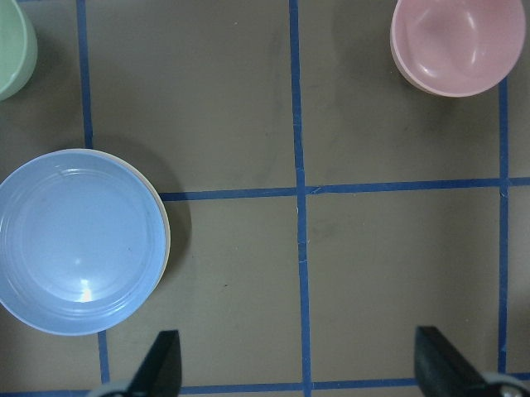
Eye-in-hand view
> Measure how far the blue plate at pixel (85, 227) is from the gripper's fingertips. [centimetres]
37.1
